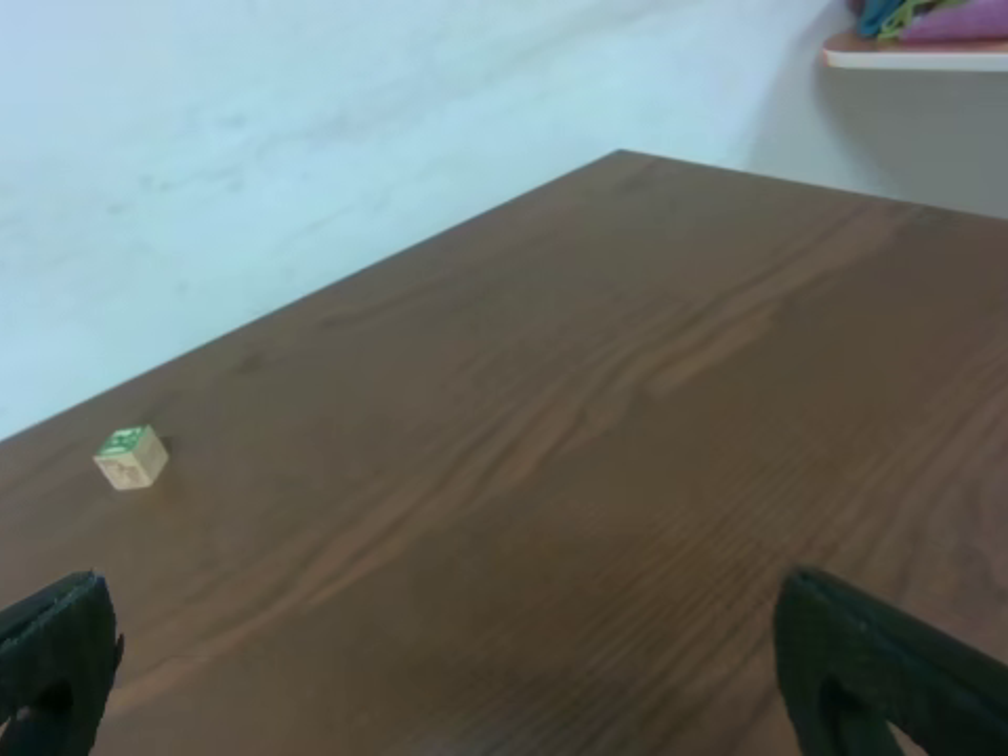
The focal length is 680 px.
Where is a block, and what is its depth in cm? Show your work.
Position in the image: (131, 458)
Edges: (116, 433), (149, 484)
Size in the image = sqrt((149 - 116)^2 + (484 - 433)^2) = 61 px
True size ≈ 4.1 cm
Depth = focal length * true size / size in the image = 680 * 4.1 / 61 = 45.7 cm
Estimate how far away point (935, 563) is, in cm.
26.6
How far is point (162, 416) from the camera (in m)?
0.528
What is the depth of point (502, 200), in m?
0.732
